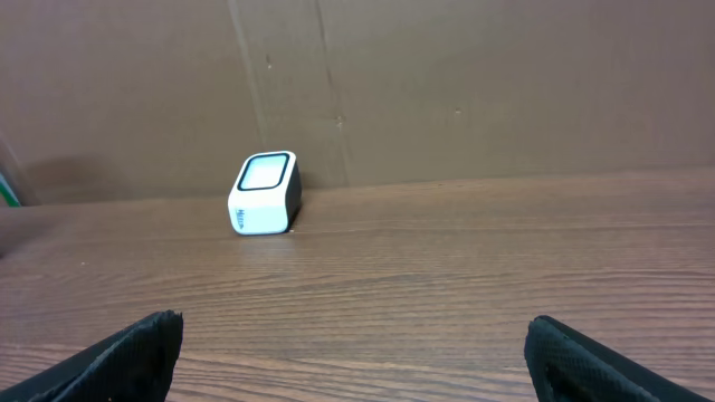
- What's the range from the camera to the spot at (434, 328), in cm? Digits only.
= 32.9
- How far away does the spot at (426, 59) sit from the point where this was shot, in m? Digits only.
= 0.536
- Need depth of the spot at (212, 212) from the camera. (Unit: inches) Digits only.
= 25.1
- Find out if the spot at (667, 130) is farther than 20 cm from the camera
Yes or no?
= Yes.
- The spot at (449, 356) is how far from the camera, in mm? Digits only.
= 299
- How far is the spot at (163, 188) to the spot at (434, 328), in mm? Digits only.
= 642
